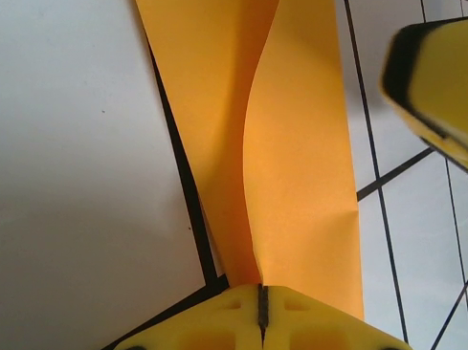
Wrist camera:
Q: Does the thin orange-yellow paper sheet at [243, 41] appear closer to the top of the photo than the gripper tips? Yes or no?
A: Yes
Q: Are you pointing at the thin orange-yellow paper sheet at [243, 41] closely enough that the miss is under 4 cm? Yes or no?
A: No
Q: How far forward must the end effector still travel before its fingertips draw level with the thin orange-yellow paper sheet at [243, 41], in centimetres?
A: 4.1
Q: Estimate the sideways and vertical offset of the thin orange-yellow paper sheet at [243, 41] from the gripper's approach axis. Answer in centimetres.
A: 0.6 left, 5.7 up
